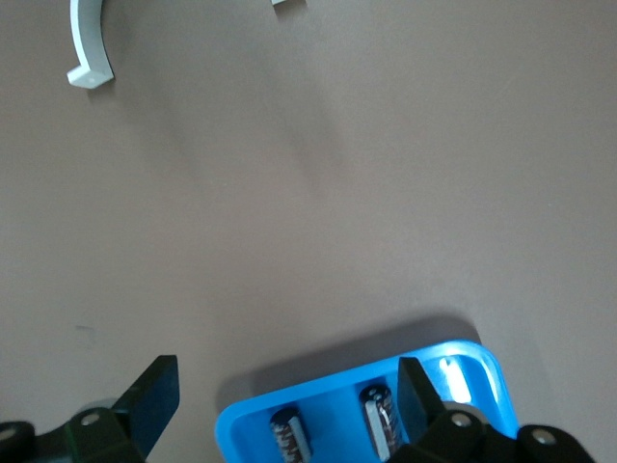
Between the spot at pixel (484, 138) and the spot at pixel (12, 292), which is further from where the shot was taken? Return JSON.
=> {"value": "spot at pixel (12, 292)"}
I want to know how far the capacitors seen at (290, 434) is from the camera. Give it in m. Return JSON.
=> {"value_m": 0.342}
